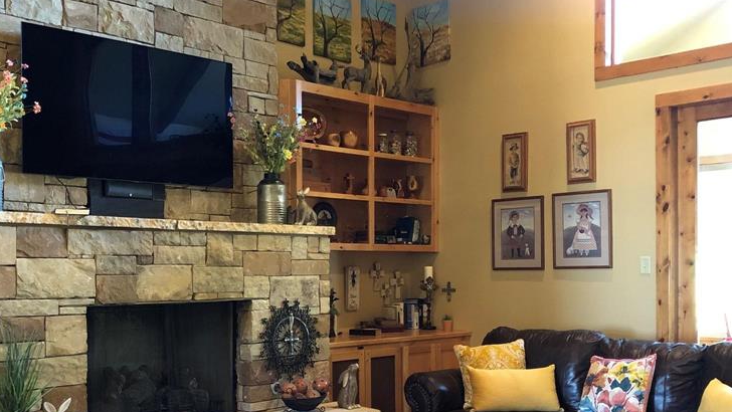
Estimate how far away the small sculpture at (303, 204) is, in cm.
516.8
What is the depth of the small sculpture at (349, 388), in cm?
504.3
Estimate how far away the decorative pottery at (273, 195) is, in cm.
505.5
